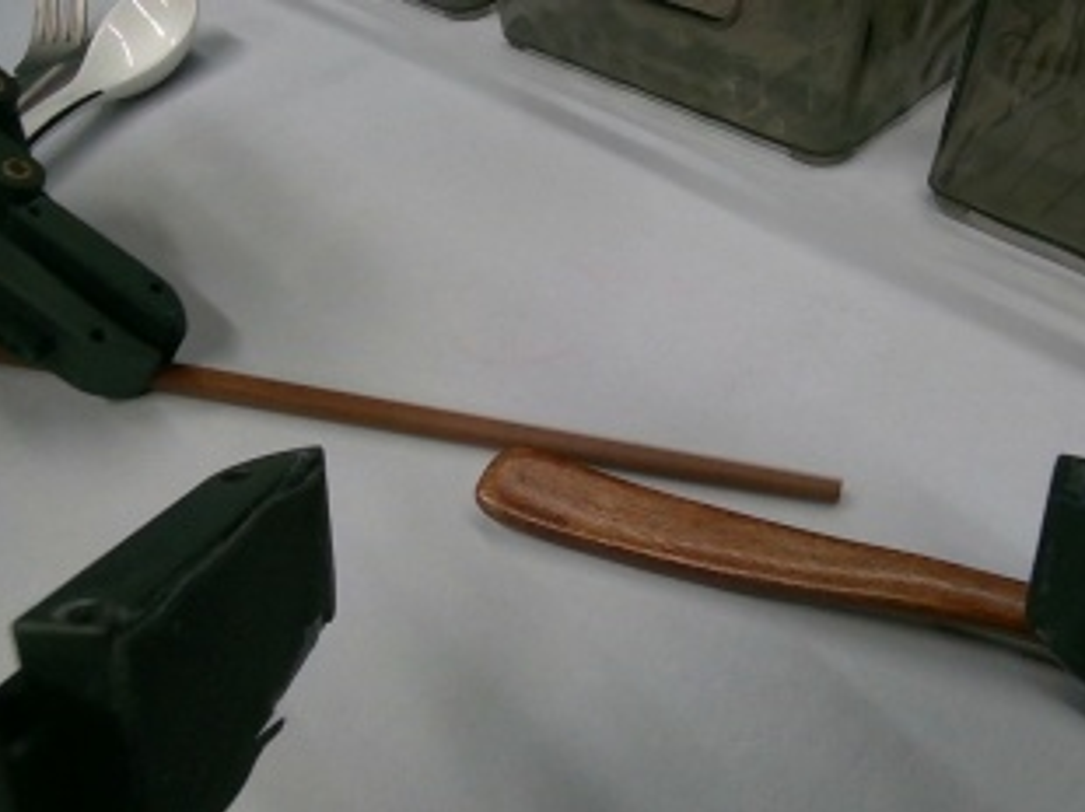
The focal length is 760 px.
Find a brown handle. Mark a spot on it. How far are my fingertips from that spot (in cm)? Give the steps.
Where the fingertips would meet: pixel (661, 464), depth ≈ 11.2 cm
Brown handle: pixel (659, 533), depth ≈ 13.7 cm
Forward = object depth - fingertip depth = 13.7 - 11.2 = 2.5 cm
Right of the fingertips ≈ 0.2 cm
Down from the fingertips ≈ 1.4 cm
Distance = sqrt(forward^2 + right^2 + down^2) = sqrt(2.5^2 + 0.2^2 + 1.4^2) = 2.9 cm
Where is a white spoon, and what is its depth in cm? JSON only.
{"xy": [141, 43], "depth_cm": 29.0}
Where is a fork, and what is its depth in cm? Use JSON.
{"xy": [47, 54], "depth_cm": 30.3}
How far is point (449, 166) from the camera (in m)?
0.234
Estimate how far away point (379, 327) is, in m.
0.188
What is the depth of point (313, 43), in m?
0.305
